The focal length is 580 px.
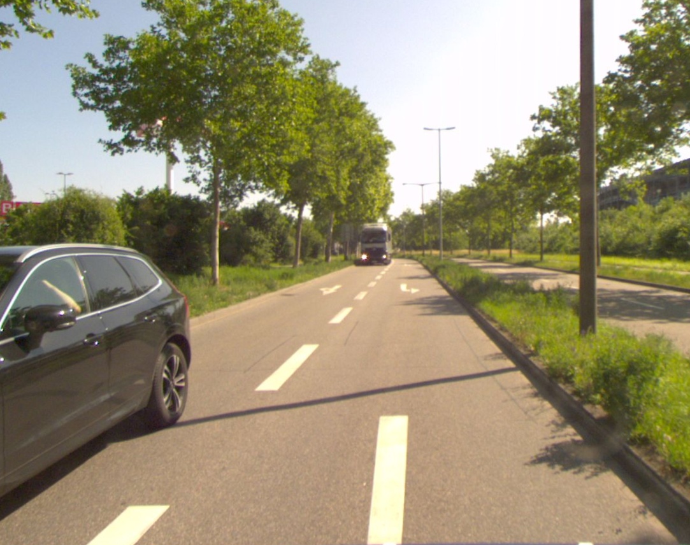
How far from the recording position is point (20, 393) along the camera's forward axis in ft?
11.0

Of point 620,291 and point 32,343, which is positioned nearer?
point 32,343

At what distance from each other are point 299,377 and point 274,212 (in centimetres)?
5130

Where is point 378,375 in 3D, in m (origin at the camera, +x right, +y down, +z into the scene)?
(0.48, 1.35, 7.70)

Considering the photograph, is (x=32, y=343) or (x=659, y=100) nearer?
(x=32, y=343)

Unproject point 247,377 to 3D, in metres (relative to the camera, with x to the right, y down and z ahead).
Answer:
(-1.25, 1.39, 7.88)

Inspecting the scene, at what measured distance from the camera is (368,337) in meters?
11.0

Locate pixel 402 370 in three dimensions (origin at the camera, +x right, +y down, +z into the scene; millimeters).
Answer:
(819, 1330, 7906)

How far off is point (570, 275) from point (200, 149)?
20.6m

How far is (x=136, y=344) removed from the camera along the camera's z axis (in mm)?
4809

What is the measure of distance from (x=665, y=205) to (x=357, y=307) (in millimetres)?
55672

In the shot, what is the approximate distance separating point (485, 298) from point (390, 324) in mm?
2909

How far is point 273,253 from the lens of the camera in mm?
56291

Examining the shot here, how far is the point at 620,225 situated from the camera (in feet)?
212

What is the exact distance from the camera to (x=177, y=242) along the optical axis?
3487 cm

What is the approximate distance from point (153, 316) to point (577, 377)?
4042 mm

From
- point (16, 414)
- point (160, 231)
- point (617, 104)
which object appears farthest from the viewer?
point (160, 231)

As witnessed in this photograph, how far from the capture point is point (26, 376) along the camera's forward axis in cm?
352

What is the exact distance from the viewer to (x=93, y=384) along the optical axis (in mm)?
4134

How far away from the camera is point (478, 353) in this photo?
8800mm

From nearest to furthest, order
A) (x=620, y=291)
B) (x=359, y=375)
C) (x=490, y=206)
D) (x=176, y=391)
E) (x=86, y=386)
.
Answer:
(x=86, y=386) < (x=176, y=391) < (x=359, y=375) < (x=620, y=291) < (x=490, y=206)

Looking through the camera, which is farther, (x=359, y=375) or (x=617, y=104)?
(x=617, y=104)

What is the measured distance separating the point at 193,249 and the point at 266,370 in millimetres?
26852
